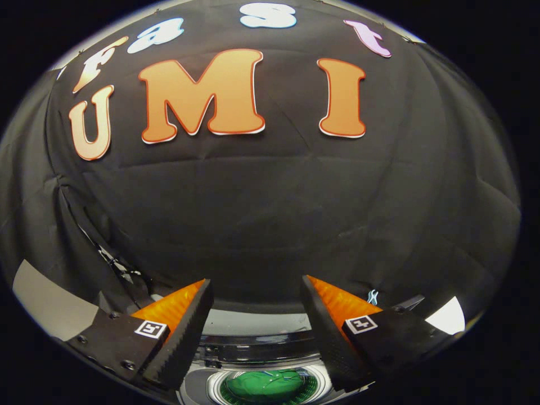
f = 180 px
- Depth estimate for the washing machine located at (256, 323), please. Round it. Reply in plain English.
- From the lens, the washing machine located at (256, 323) is about 94 centimeters away.
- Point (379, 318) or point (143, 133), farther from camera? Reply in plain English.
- Of point (379, 318) and point (143, 133), the more remote from the camera is point (143, 133).
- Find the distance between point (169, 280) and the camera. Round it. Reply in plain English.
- From the lens, point (169, 280) is about 88 centimeters away.
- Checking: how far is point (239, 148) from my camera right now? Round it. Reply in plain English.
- The z-distance from the camera to point (239, 148) is 49 centimeters.
